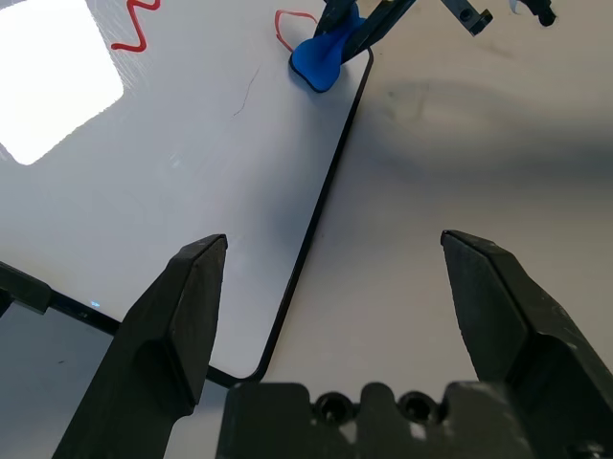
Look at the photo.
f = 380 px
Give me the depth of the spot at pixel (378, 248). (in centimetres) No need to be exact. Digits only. 12
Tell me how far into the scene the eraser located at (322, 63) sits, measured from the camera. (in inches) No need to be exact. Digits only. 5
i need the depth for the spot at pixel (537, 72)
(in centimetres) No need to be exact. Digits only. 16
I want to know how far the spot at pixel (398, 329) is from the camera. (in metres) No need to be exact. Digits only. 0.10
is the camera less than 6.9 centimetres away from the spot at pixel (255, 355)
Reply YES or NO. NO
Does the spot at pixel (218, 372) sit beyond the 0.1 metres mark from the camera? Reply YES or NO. NO
